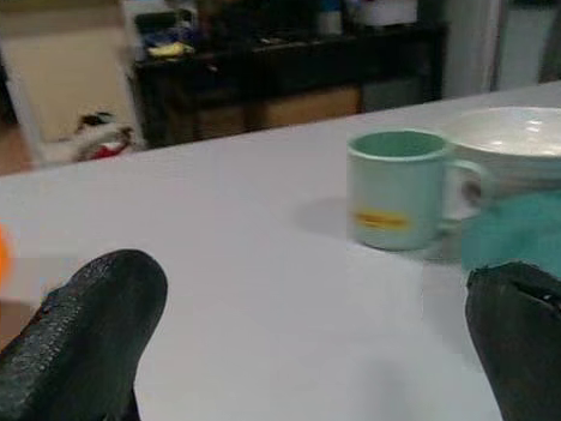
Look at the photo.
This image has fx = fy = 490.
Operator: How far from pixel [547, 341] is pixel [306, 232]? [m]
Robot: 0.355 m.
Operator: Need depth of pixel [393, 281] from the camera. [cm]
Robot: 35.1 cm.
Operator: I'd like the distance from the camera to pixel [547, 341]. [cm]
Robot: 7.4 cm.
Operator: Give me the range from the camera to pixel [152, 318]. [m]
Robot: 0.095 m.
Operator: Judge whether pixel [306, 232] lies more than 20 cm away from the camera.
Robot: Yes.
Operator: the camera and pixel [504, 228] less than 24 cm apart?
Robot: No.
